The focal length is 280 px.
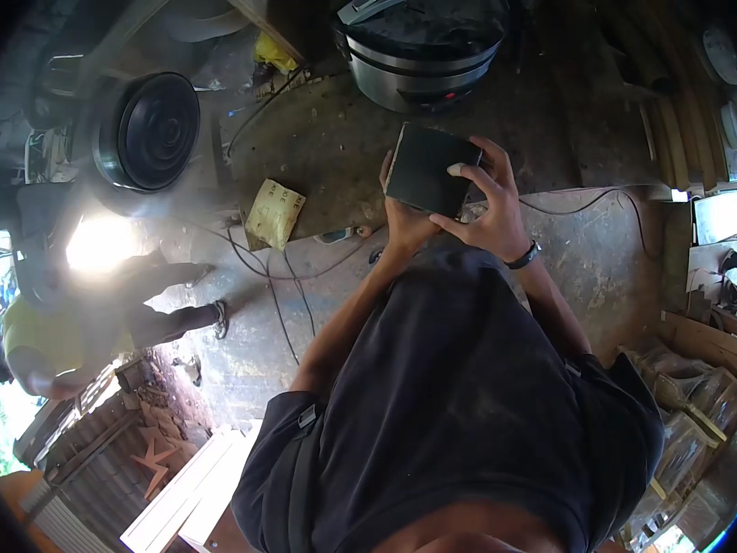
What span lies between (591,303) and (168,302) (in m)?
2.92

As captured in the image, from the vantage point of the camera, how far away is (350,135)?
0.46 meters

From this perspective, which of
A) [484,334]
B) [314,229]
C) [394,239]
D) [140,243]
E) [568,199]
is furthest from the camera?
[140,243]

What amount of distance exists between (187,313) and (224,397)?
83.4 cm

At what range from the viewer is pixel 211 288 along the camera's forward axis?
5.215 feet

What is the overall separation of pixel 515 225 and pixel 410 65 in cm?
23.4

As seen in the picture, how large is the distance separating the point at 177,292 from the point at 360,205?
1.90 meters

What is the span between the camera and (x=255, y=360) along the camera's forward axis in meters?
1.65

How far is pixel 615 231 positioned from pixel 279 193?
1842 millimetres

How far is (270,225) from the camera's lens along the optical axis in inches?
19.92

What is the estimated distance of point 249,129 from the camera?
47.2 centimetres

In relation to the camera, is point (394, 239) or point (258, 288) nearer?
point (394, 239)

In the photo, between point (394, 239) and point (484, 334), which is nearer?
point (484, 334)

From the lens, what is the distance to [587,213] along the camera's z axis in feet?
4.14

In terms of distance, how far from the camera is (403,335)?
0.31m

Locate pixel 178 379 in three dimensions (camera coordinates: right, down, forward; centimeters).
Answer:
(-160.2, 86.3, 186.7)

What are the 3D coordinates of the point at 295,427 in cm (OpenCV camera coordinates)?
(-7.8, 16.1, 26.4)

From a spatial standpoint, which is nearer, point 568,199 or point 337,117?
point 337,117

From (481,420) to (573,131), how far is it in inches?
21.63

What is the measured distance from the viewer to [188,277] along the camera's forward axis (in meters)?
1.60

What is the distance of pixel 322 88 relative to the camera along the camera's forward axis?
1.460 ft

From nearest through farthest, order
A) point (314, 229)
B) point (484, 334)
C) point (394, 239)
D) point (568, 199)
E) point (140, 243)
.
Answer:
1. point (484, 334)
2. point (394, 239)
3. point (314, 229)
4. point (568, 199)
5. point (140, 243)

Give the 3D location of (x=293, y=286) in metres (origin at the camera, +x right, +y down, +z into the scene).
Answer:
(-0.410, 0.056, 1.522)
